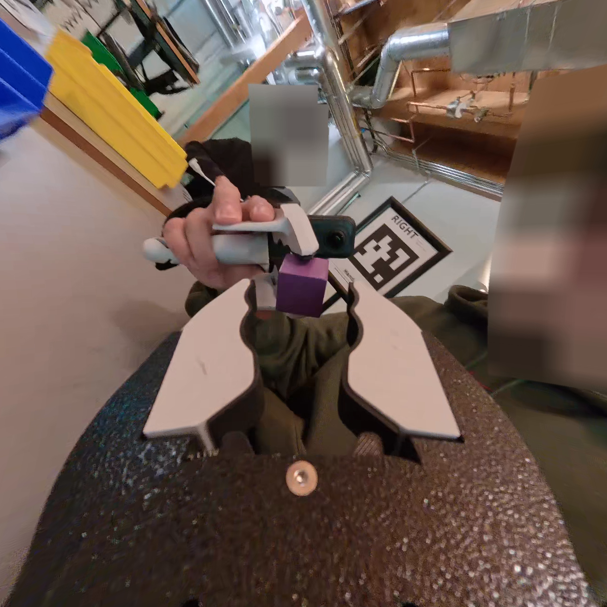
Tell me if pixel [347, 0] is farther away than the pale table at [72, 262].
yes
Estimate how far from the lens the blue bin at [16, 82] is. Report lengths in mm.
297 mm
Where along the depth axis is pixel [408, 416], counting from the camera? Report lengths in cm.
6.4 cm
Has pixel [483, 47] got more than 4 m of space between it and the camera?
no
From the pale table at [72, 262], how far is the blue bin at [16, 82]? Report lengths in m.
0.241 m
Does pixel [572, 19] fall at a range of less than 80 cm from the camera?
no
